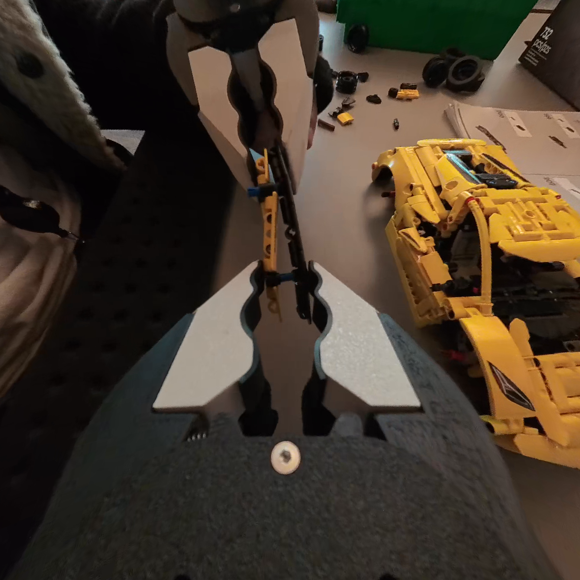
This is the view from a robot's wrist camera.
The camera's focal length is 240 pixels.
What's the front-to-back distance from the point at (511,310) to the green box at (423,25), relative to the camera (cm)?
24 cm
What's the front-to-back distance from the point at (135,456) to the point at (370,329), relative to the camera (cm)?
3 cm
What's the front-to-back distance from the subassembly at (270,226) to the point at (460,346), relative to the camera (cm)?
5 cm
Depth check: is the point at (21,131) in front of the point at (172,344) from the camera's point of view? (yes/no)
no
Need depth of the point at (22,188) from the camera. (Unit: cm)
21 cm
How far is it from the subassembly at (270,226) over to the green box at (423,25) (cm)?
53 cm
